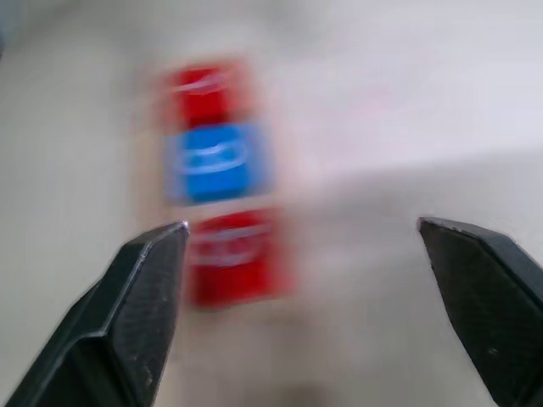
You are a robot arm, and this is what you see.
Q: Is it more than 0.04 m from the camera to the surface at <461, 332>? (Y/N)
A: Y
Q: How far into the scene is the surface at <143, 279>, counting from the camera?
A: 0.069 m
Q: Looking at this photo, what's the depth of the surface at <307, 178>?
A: 0.144 m
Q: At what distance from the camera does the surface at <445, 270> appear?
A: 0.086 m
